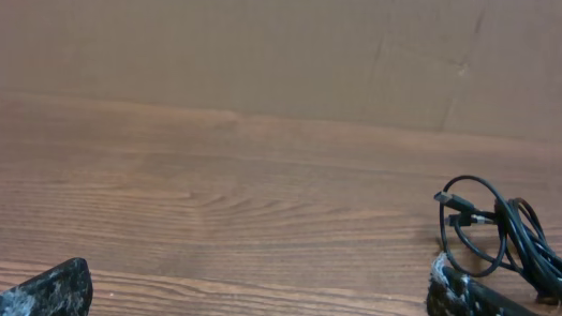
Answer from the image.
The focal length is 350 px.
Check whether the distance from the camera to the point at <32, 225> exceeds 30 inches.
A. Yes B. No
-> B
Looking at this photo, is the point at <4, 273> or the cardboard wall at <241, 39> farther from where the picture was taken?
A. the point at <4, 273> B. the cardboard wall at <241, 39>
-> B
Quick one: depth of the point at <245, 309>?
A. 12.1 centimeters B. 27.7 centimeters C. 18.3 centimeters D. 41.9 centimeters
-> B
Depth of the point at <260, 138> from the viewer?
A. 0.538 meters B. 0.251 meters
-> A
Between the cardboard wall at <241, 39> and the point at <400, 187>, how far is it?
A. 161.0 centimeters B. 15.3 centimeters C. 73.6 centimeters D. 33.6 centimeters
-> D
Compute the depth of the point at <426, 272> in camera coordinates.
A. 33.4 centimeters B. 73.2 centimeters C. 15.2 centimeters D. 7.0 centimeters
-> A
